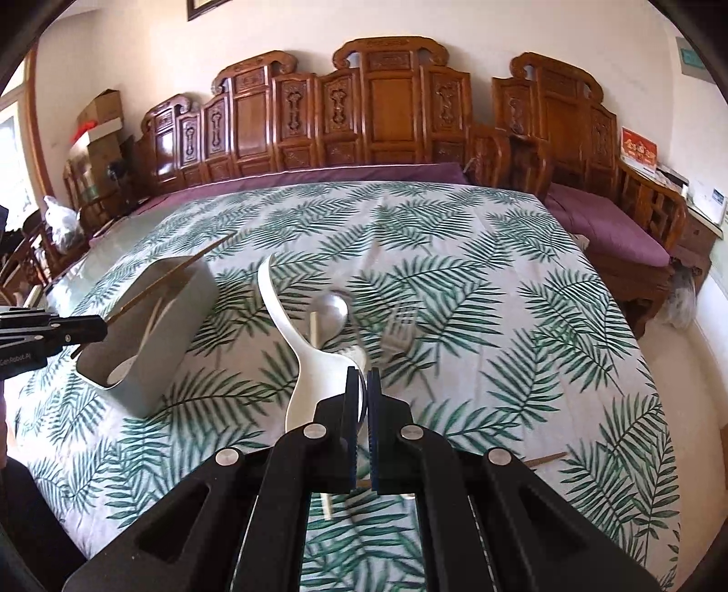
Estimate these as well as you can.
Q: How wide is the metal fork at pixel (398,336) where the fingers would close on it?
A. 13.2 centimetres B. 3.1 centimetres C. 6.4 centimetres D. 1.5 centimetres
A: B
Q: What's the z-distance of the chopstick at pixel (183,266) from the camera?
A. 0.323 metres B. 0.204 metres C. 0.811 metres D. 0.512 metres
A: A
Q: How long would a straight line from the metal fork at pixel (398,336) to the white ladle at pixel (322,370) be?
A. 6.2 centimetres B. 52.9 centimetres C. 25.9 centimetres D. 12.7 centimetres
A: D
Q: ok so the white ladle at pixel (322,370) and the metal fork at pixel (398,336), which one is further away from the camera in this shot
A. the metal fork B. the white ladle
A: A
